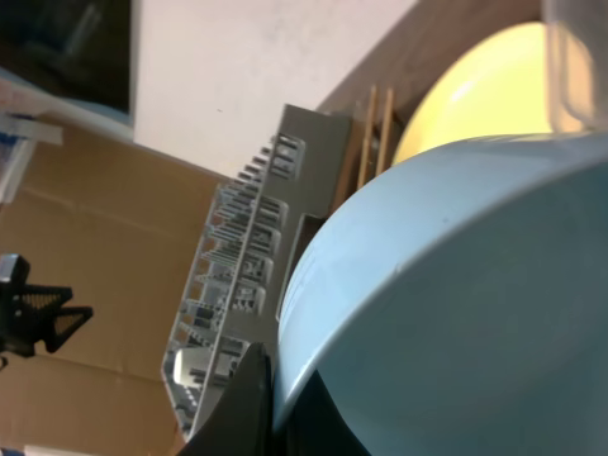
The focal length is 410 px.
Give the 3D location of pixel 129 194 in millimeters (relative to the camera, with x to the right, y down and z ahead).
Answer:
(-481, -93, 1099)

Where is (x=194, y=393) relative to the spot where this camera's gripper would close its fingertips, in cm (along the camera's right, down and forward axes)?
(-17.5, 24.1, 57.8)

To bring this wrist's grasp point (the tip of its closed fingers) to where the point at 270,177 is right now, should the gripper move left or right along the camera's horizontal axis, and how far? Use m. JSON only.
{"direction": "left", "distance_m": 0.038}

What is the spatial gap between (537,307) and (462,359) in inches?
1.08

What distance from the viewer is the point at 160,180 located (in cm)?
114.1

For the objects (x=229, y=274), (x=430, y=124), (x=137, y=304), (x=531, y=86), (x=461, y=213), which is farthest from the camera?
(x=137, y=304)

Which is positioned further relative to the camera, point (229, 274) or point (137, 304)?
point (137, 304)

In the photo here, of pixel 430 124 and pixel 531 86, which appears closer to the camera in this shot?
pixel 531 86

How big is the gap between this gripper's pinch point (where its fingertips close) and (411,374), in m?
0.059

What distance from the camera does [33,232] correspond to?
98.9cm

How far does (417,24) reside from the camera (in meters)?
0.506

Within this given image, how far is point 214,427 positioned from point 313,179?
0.523 m

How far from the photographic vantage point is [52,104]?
1060 millimetres

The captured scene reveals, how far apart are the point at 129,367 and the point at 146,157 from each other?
0.572 meters

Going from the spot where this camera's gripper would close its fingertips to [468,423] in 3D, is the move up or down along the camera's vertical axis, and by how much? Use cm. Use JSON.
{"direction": "down", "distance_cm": 3.1}

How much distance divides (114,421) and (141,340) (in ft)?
0.669

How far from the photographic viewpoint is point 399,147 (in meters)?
0.402

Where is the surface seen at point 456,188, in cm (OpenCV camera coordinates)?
(2.8, -0.7, 7.8)

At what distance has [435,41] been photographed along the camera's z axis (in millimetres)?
453

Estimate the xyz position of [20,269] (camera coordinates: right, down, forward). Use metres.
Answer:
(-0.384, 0.056, 0.526)

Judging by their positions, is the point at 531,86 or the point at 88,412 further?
the point at 88,412

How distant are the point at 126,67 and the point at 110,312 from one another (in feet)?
1.979

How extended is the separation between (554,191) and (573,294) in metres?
0.037

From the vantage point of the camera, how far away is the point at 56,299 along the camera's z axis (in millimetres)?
493

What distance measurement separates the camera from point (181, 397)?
667 mm

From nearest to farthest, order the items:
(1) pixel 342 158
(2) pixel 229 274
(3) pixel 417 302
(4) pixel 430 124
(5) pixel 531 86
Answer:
(3) pixel 417 302, (5) pixel 531 86, (4) pixel 430 124, (1) pixel 342 158, (2) pixel 229 274

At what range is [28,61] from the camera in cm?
93.2
